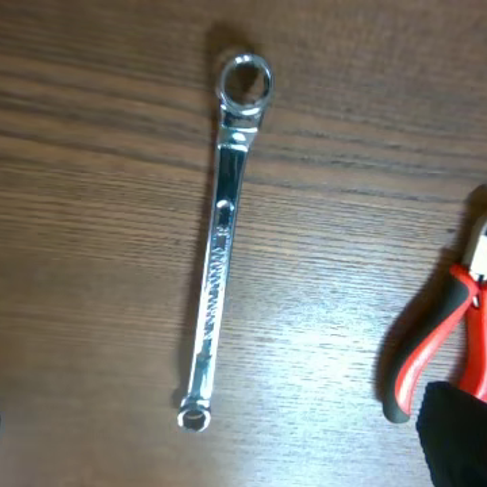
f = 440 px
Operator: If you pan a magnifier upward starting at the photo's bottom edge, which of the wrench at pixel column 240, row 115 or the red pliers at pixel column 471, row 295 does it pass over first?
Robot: the red pliers
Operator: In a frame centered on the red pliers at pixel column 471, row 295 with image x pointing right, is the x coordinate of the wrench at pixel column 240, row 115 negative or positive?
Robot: negative
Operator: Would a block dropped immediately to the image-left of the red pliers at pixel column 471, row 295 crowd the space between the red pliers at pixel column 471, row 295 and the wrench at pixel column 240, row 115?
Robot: yes
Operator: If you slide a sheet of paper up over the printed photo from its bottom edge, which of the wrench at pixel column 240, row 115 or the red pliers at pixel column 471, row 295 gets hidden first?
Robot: the red pliers
